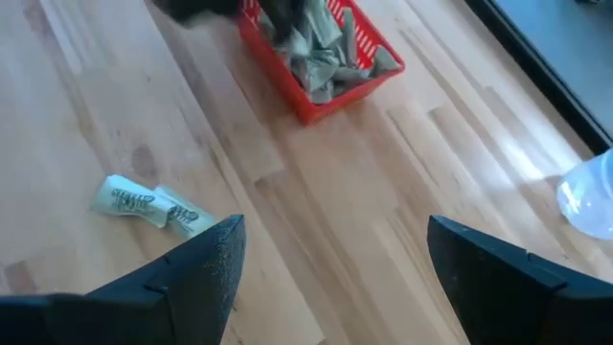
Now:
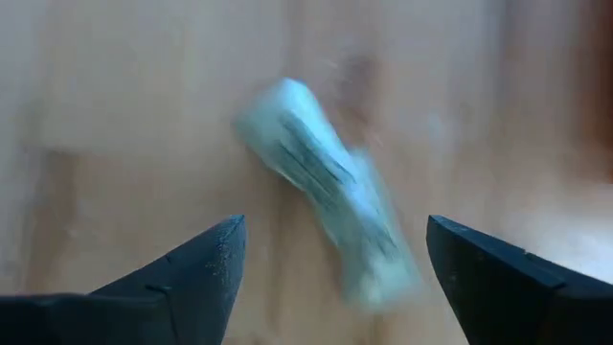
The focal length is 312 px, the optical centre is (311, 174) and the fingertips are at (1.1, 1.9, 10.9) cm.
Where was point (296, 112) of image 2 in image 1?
[118, 187]
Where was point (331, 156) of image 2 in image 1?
[141, 194]
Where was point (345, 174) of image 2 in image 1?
[150, 198]
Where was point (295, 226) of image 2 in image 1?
[142, 231]
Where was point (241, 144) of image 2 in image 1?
[99, 213]
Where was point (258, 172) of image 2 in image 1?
[112, 220]
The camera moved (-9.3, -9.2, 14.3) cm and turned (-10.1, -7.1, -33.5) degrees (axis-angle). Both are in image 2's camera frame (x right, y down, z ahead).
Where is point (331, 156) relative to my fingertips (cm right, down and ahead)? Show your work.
Same point in image 1: (141, 194)
Lens distortion: small
Corrected for the turn = (141, 194) rotated by (10.1, 7.1, 33.5) degrees = (214, 58)
Parallax in x = 214 - 331 = -117 px
Pixels from centre = 214 - 311 = -97 px
Depth = (focal length * move right - pixels from centre * move ahead) / parallax = (312 * (-9.3) - (-97) * 14.3) / (-117) = (-2901.6 - (-1387.1)) / (-117) = -1514.5 / (-117) = 12.9 cm
Right of the camera = (x - centre x) * depth / focal length = (331 - 311) * 12.9 / 312 = 0.8 cm
Down from the camera = (y - centre y) * depth / focal length = (156 - 174) * 12.9 / 312 = -0.7 cm
Offset = (right, down, depth) - fingertips = (0.8, -0.7, 12.9) - (1.1, 1.9, 10.9) = (-0.3, -2.6, 2.0) cm
Is that point where the fingertips would close? no
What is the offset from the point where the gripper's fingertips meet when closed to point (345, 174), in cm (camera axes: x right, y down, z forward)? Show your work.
Same point in image 1: (150, 198)
Lens distortion: small
Corrected for the turn = (150, 198) rotated by (10.1, 7.1, 33.5) degrees = (219, 66)
Parallax in x = 219 - 345 = -126 px
Pixels from centre = 219 - 311 = -92 px
Depth = (focal length * move right - pixels from centre * move ahead) / parallax = (312 * (-9.3) - (-92) * 14.3) / (-126) = (-2901.6 - (-1315.6)) / (-126) = -1586 / (-126) = 12.6 cm
Right of the camera = (x - centre x) * depth / focal length = (345 - 311) * 12.6 / 312 = 1.4 cm
Down from the camera = (y - centre y) * depth / focal length = (174 - 174) * 12.6 / 312 = 0.0 cm
Offset = (right, down, depth) - fingertips = (1.4, 0.0, 12.6) - (1.1, 1.9, 10.9) = (0.3, -1.9, 1.7) cm
Is that point where the fingertips would close? no
